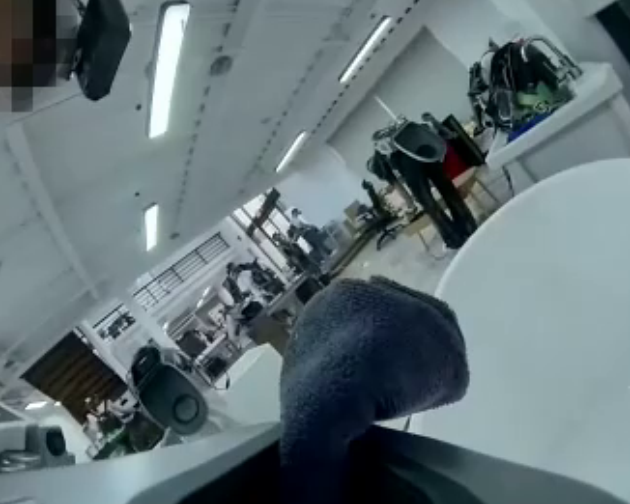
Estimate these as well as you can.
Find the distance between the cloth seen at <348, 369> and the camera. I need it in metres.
Approximately 0.075 m.
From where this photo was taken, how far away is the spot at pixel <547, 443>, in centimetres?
Maybe 56.2 cm.
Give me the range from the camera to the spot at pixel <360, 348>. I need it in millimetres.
Around 78 mm.
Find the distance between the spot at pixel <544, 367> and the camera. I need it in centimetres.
Roughly 66.0 cm from the viewpoint.
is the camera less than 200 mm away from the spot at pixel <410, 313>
Yes
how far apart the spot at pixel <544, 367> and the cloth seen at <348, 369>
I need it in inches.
Straight line: 36.1 in.
